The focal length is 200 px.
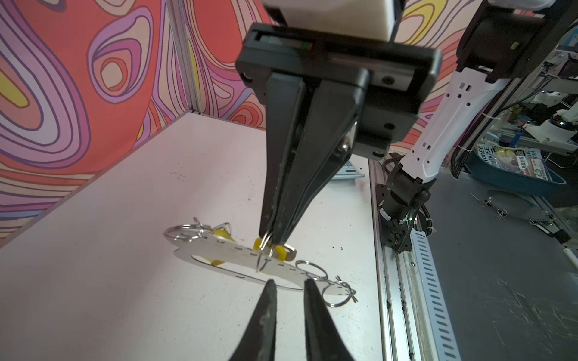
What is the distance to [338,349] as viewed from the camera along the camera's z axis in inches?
2.32

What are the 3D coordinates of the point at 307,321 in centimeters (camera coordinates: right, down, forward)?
(0.6, 4.9, 7.3)

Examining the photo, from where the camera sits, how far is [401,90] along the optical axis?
10.3cm

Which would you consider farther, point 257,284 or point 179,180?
point 179,180

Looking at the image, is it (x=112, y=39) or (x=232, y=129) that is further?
(x=232, y=129)

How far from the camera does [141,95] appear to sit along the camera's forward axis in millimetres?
629

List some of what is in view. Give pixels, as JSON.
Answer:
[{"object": "keyring", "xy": [194, 228]}]

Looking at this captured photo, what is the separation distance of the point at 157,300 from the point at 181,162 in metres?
0.356

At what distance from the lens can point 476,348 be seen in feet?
1.154

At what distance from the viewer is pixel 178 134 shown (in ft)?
2.265

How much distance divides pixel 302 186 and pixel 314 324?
0.053 meters

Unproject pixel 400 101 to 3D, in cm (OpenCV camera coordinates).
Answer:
(5.7, -3.7, 10.6)

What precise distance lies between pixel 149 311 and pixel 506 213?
0.916m

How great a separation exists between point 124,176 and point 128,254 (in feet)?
0.776

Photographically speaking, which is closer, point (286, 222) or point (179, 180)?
point (286, 222)

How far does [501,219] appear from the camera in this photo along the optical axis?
1.900 feet

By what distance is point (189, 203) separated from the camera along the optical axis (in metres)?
0.495

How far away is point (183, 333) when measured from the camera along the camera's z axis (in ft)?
1.048
